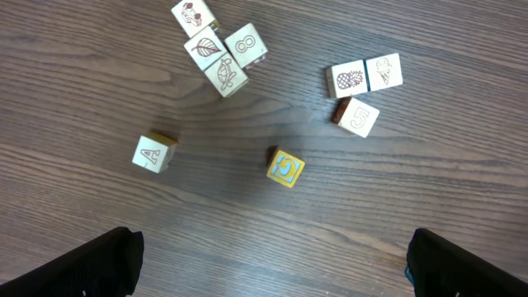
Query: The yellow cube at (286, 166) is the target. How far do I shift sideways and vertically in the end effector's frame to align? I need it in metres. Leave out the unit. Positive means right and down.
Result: (+0.022, +0.059)
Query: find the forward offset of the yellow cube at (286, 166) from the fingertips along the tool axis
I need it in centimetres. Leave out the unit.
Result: 16.0
